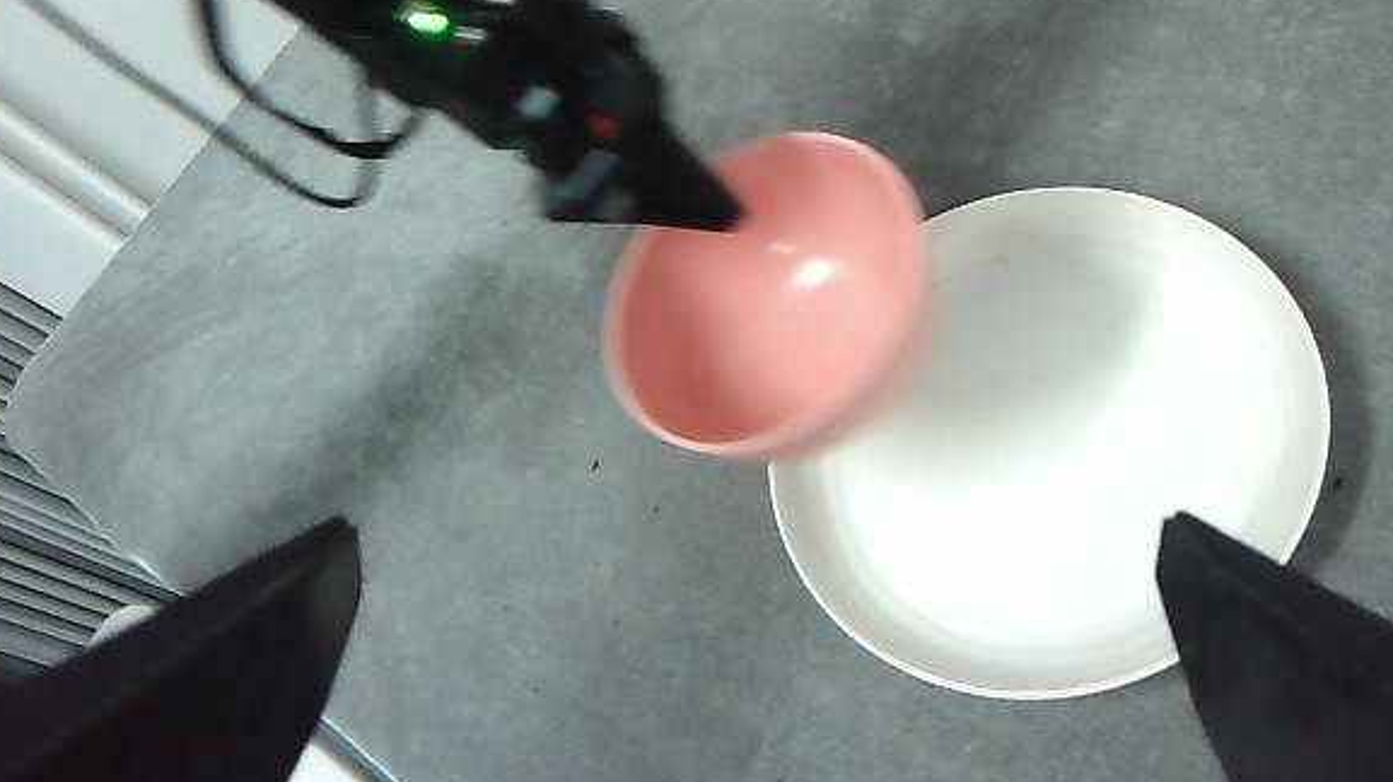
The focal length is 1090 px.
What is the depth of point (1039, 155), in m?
0.483
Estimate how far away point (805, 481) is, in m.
0.432
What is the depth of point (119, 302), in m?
0.731
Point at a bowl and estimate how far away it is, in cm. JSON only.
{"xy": [764, 331], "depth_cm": 43.4}
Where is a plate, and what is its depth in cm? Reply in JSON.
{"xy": [1053, 435], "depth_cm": 40.8}
